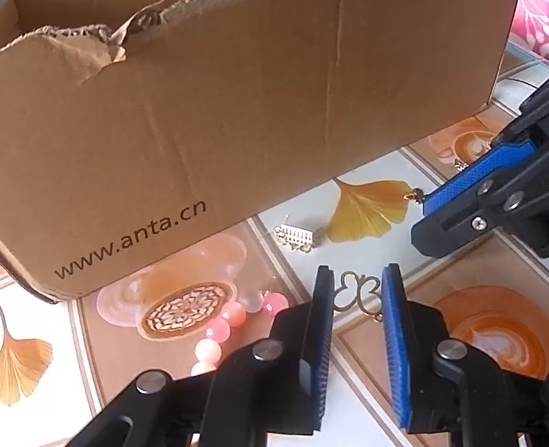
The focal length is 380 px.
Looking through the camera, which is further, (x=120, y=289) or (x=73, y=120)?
(x=120, y=289)

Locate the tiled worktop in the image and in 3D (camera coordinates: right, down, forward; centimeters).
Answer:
[360,430], at (2.7, 7.6, 11.9)

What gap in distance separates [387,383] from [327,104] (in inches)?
4.69

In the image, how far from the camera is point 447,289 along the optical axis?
0.491 ft

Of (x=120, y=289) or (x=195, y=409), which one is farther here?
(x=120, y=289)

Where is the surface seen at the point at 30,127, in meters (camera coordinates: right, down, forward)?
(-0.083, -0.028, 0.103)

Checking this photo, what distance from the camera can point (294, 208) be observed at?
7.48 inches

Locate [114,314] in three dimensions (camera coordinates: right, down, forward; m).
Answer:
(-0.076, 0.043, 0.161)

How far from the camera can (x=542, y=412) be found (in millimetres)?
56

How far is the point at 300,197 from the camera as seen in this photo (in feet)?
0.64

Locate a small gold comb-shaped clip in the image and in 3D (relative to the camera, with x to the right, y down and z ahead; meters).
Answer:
(294, 237), at (0.009, 0.007, 0.177)

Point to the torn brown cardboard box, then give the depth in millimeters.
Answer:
(204, 108), 132 millimeters

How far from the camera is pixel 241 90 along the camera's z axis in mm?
134

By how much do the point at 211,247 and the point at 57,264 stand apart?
0.07 metres

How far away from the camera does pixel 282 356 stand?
0.08 metres

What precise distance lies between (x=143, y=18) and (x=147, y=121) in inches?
1.48

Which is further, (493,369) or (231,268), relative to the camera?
(231,268)

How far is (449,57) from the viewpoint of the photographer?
6.86 inches

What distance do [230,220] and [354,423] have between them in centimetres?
10.8

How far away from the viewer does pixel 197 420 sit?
75 millimetres

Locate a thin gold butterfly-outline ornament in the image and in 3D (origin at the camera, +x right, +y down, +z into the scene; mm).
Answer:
(358, 296), at (35, 31, 155)
